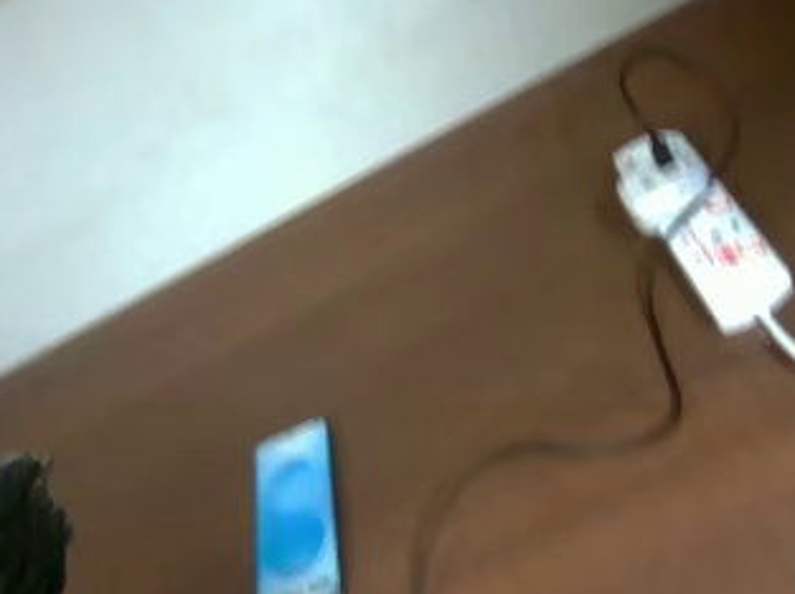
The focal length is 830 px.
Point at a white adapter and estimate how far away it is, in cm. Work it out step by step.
Location: (681, 206)
Opposite edges: (671, 250), (732, 200)
Span in the image = sqrt((732 - 671)^2 + (250 - 200)^2) = 79 px
Physical span: about 6.5 cm
Distance = focal length * physical span / span in the image = 830 * 6.5 / 79 = 68.3 cm
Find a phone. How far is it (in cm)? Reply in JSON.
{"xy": [298, 547], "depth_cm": 65.1}
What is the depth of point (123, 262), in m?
0.926
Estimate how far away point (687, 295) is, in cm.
66.2
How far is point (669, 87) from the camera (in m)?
0.828
